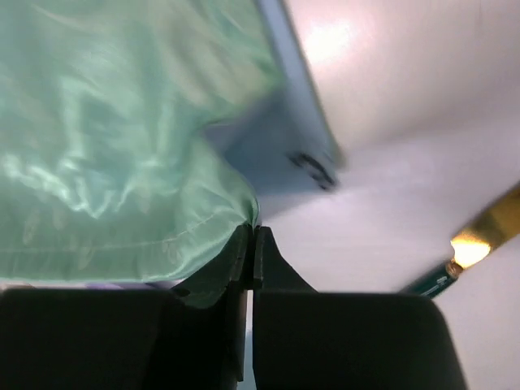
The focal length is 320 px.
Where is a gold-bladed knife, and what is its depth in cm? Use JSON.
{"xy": [497, 223], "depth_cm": 14.7}
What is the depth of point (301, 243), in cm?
21.2
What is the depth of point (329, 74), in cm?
14.9
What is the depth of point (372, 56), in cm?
13.7
